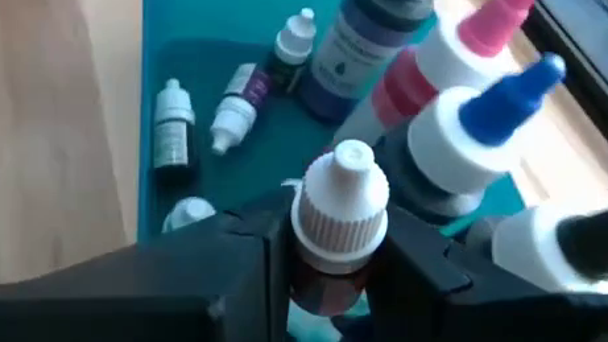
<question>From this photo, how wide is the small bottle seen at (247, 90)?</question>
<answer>1.6 cm.</answer>
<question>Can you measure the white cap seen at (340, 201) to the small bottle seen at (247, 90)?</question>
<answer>13.0 cm.</answer>
